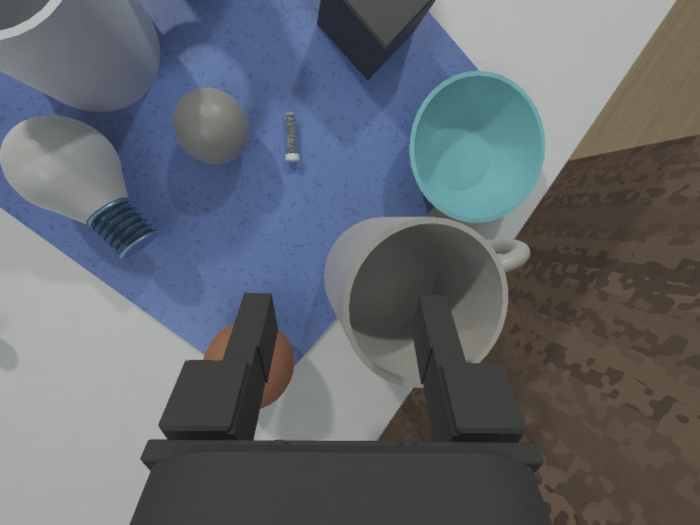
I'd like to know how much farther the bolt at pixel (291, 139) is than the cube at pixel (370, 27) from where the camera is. 0.040 meters
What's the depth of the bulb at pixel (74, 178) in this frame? 0.181 meters
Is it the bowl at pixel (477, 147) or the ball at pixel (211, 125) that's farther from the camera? the bowl
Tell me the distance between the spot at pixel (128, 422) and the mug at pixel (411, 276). 0.228 meters
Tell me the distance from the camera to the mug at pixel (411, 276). 0.265 meters
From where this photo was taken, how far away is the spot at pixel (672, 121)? 1.147 meters
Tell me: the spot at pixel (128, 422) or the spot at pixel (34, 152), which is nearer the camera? the spot at pixel (34, 152)
